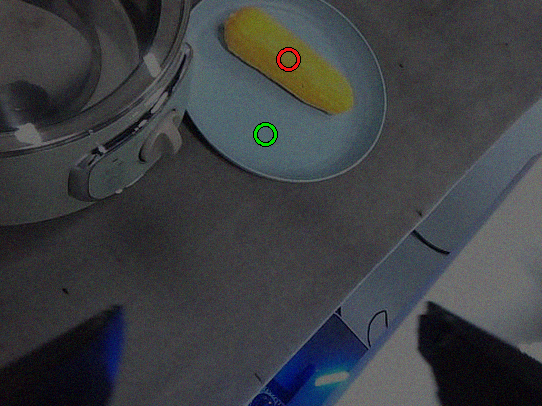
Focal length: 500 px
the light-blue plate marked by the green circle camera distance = 45.0 centimeters
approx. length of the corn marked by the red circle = 13.7 centimeters
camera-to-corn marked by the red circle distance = 45.0 centimeters
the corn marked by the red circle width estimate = 4.6 centimeters
